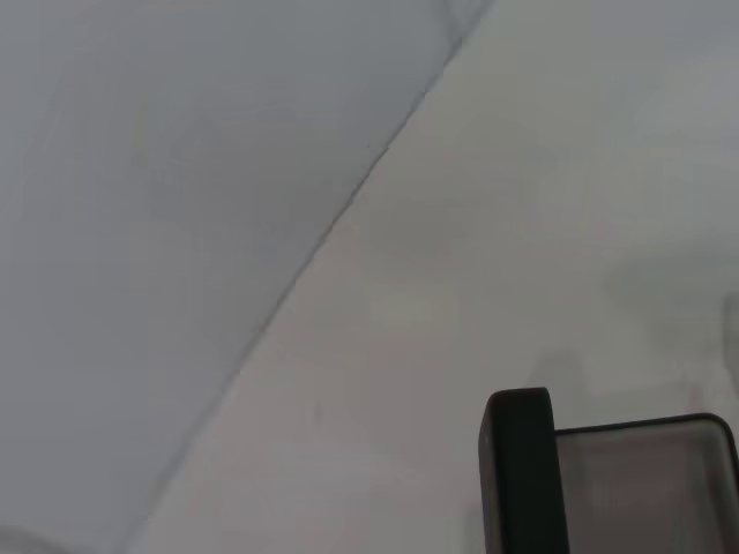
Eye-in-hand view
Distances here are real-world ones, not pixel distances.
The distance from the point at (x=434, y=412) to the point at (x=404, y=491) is 42 mm.
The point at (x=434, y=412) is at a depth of 358 mm.
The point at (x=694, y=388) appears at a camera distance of 307 mm.
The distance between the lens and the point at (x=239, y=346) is 423 mm.
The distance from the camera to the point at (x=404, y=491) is 342 mm.
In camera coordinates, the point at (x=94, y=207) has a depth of 331 mm.
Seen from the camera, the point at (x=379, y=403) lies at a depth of 375 mm.
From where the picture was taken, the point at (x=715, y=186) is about 355 mm away.
